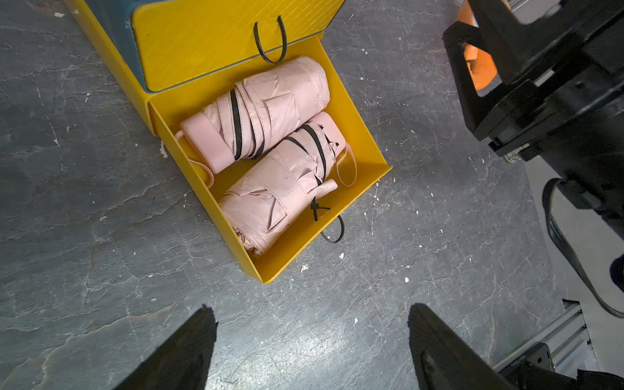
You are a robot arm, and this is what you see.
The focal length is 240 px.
<question>Need the closer of the spot at <29, 82> and the spot at <535, 120> to the camera.
a) the spot at <535, 120>
b) the spot at <29, 82></question>
<answer>a)</answer>
<question>Need the closer of the spot at <281, 343> and the spot at <564, 144> to the camera.
a) the spot at <564, 144>
b) the spot at <281, 343></question>
<answer>a)</answer>
<question>Need the closer of the spot at <125, 133> and the spot at <73, 313> to the camera.
a) the spot at <125, 133>
b) the spot at <73, 313></question>
<answer>b)</answer>
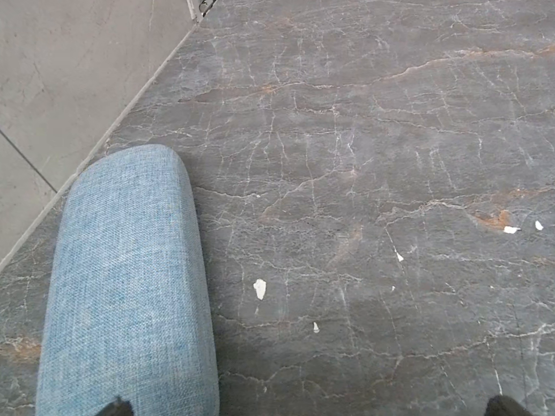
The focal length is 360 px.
<question>Need the closer of the spot at <459, 145> and the spot at <334, 98> to the camera.
a) the spot at <334, 98>
b) the spot at <459, 145></question>
<answer>b)</answer>
<question>Need the closer of the spot at <488, 199> and the spot at <230, 138> to the camera.
a) the spot at <488, 199>
b) the spot at <230, 138></question>
<answer>a)</answer>
<question>Need the closer of the spot at <34, 201> and the spot at <198, 180> to the camera.
a) the spot at <198, 180>
b) the spot at <34, 201></question>
<answer>a)</answer>
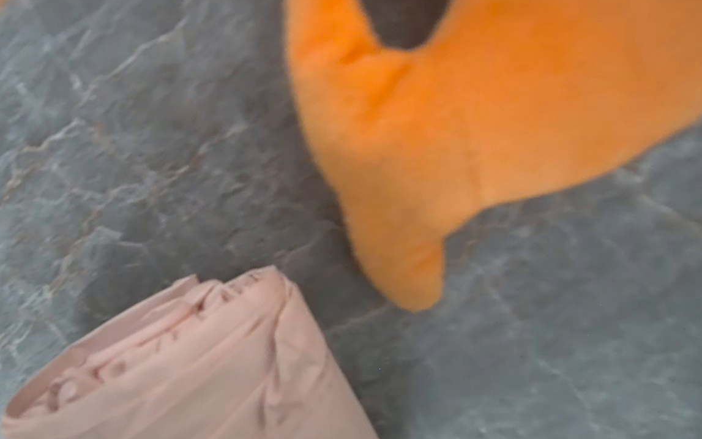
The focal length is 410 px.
<question>Need the closer of the spot at <688, 177> and the spot at <6, 352> to the camera.
a) the spot at <688, 177>
b) the spot at <6, 352></question>
<answer>b)</answer>
<question>Need the closer of the spot at <386, 299> and the spot at <666, 61> to the camera.
a) the spot at <666, 61>
b) the spot at <386, 299></question>
<answer>a)</answer>
